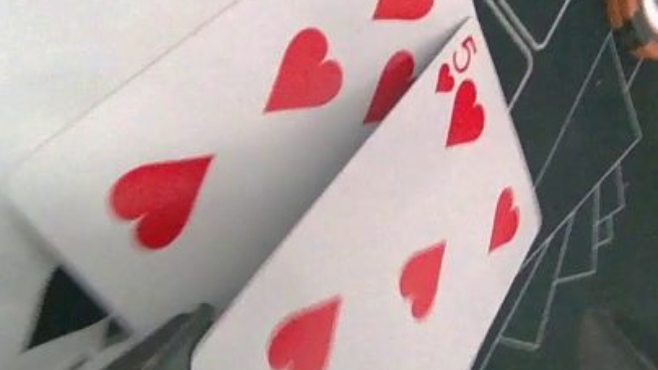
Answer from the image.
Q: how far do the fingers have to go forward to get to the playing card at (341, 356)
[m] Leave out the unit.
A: 0.005
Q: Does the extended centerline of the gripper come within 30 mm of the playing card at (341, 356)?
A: yes
